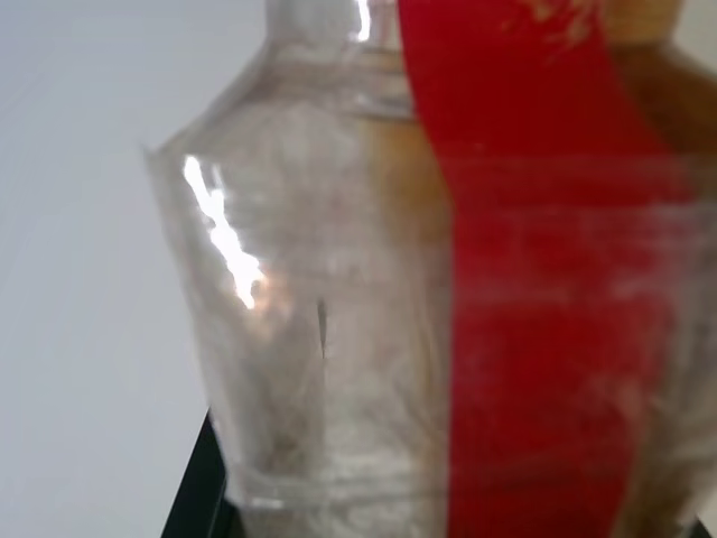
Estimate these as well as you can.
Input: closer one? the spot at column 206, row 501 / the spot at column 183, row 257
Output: spot at column 206, row 501
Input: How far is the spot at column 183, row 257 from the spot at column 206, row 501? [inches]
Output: 5.8
